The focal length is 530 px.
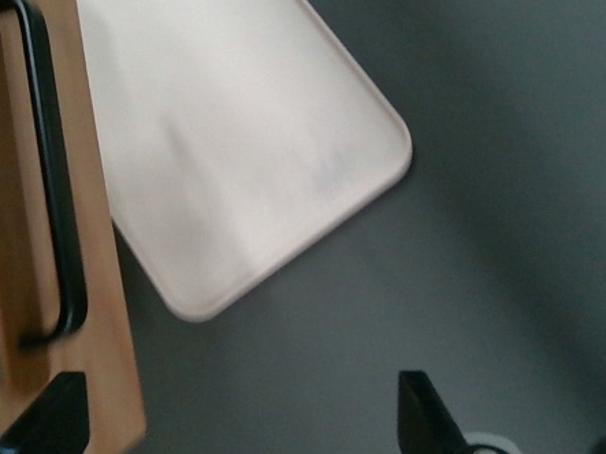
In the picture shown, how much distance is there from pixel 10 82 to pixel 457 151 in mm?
340

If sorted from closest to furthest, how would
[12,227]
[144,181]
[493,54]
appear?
[12,227] → [493,54] → [144,181]

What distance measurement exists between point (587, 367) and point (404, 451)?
36.6 cm

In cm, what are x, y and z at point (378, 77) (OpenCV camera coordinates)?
(6.5, -13.2, 46.1)

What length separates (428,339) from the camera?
0.457 meters

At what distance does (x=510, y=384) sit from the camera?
0.446m

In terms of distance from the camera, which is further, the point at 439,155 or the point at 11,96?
the point at 439,155

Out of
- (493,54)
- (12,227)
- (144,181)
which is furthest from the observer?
(144,181)

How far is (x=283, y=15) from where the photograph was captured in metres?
0.473

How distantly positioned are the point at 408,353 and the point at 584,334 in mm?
139

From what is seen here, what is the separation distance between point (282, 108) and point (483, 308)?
0.799ft

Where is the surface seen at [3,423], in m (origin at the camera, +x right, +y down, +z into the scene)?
(-0.126, 0.083, 0.217)

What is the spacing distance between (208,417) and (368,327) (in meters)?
0.172

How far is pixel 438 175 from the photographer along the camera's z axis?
453mm

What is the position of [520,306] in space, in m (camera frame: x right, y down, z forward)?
(0.177, 0.065, 0.444)

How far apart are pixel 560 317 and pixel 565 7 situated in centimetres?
25.2

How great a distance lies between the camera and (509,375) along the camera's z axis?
447mm

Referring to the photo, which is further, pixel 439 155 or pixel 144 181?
pixel 144 181

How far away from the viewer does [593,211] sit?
432mm

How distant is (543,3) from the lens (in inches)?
17.11

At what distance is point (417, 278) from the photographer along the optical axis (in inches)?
18.04

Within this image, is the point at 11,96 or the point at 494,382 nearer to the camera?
the point at 11,96

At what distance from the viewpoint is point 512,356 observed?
0.446m
